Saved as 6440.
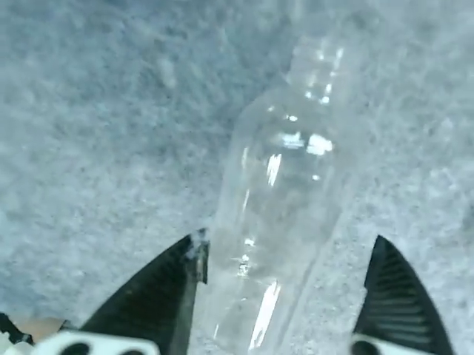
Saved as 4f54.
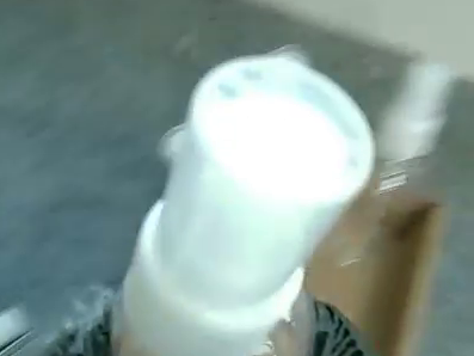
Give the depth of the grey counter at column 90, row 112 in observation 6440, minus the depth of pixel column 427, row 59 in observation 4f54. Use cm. -31.7 cm
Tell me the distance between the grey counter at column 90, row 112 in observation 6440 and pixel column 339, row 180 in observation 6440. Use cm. 9.9 cm
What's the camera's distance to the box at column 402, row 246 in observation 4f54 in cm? 34.9 cm
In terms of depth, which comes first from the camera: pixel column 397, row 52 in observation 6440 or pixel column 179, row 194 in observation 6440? pixel column 397, row 52 in observation 6440
